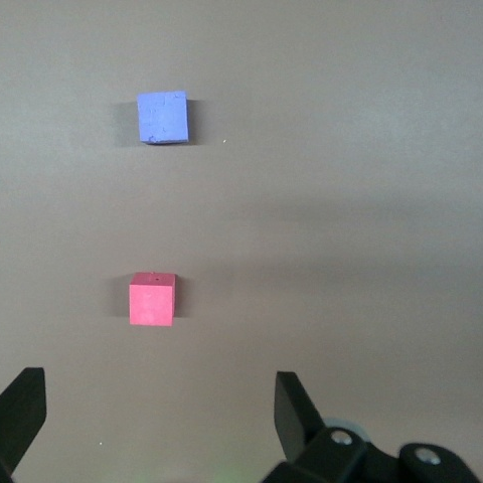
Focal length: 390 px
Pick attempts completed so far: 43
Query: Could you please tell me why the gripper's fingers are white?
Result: Actually, the gripper's fingers in view are black rather than white.
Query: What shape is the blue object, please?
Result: It looks like a cube.
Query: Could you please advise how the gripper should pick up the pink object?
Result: Please center the open fingers over it, lower them on two opposite sides, and close gently.
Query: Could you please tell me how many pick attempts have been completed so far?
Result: 43 pick attempts
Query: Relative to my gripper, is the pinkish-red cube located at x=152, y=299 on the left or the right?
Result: Left, that's it.
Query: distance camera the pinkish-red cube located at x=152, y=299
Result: About 21.3 inches.
